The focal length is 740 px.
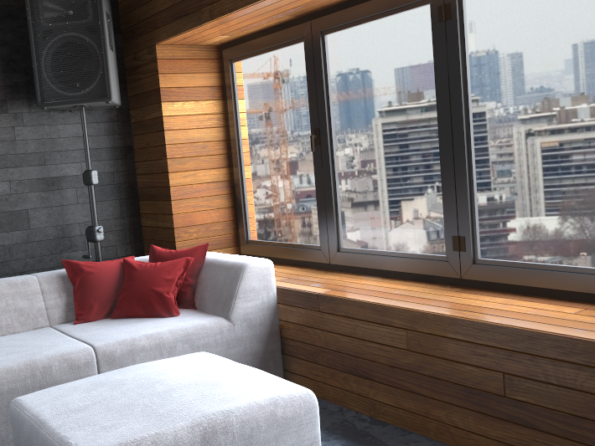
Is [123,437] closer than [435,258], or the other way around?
[123,437]

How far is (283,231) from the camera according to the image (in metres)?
4.56

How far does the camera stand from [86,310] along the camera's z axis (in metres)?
3.77

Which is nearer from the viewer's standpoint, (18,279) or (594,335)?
(594,335)

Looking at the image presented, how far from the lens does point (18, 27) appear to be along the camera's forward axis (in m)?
4.60

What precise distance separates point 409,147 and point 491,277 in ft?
2.47

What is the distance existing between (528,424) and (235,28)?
9.07 feet

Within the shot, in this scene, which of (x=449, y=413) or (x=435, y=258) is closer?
(x=449, y=413)

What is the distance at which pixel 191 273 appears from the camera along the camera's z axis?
3.95 m

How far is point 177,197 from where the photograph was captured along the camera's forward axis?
4.72 metres

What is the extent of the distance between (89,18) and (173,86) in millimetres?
658

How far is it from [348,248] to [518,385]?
5.13 feet

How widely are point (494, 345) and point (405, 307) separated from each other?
0.47m

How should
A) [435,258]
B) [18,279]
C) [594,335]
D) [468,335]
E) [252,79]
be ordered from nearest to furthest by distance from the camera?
[594,335] < [468,335] < [435,258] < [18,279] < [252,79]

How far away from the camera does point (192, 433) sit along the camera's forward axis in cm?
213

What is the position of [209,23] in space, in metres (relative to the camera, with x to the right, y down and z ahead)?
(-0.49, -1.10, 4.08)

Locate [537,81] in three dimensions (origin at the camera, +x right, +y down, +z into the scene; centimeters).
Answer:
(95, -56, 299)

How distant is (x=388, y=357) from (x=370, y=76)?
1433 millimetres

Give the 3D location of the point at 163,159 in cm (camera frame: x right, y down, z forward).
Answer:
(-85, -41, 473)

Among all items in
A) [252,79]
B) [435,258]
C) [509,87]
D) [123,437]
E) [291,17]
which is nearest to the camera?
[123,437]

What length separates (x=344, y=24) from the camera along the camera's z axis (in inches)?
152

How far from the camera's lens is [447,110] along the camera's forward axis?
132 inches

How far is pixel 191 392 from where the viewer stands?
241 cm
